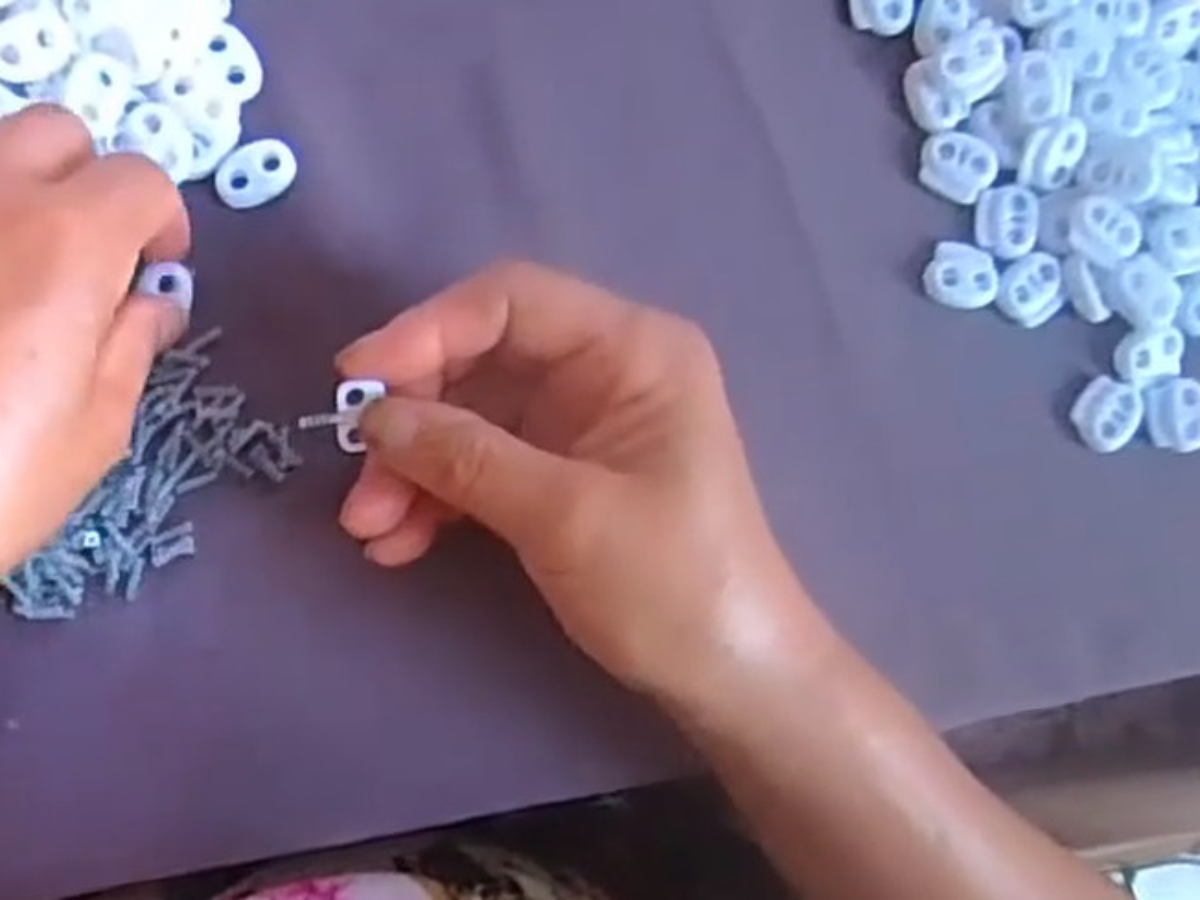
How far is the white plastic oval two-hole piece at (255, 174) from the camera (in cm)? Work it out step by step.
Edge pixels: (213, 174), (296, 174)
Real size ≈ 2.3 cm
Size in pixels = 296 - 213 = 83 px
Focal length ≈ 1230 px
Distance = focal length · real size / size in pixels = 1230 · 2.3 / 83 = 34.1 cm
